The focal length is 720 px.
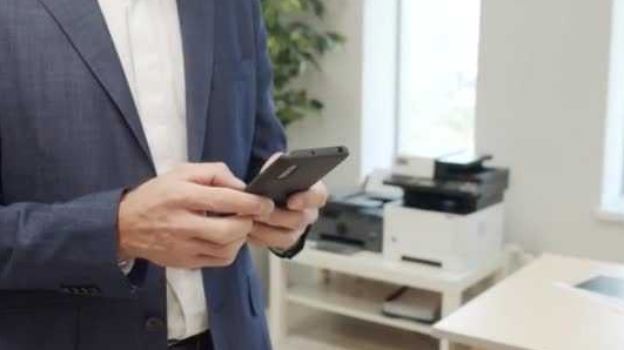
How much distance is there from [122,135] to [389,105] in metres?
2.93

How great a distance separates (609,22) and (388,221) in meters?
1.21

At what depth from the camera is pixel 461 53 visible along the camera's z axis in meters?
3.55

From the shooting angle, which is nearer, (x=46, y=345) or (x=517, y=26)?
(x=46, y=345)

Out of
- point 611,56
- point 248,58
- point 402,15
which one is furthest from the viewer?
point 402,15

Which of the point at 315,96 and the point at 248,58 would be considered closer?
the point at 248,58

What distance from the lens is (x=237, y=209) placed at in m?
0.85

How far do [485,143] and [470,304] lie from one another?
149 centimetres

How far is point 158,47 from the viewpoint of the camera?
1028 mm

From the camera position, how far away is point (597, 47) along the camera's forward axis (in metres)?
2.96

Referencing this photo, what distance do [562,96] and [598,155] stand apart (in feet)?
0.95

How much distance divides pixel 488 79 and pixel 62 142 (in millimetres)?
2597

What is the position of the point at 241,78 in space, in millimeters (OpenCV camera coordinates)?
(-109, -150, 1111)

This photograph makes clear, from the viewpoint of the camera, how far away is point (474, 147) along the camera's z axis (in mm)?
3347

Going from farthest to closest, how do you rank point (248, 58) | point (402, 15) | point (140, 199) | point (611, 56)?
1. point (402, 15)
2. point (611, 56)
3. point (248, 58)
4. point (140, 199)

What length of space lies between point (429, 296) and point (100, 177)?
2.45 meters

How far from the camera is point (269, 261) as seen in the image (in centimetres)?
364

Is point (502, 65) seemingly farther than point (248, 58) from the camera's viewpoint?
Yes

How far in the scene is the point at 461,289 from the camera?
9.18 ft

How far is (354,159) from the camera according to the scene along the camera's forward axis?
12.0ft

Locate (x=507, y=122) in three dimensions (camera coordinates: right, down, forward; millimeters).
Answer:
(872, -234, 3208)

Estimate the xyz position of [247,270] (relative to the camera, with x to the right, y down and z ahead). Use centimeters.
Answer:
(-10, 15, 113)

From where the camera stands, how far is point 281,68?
3461mm
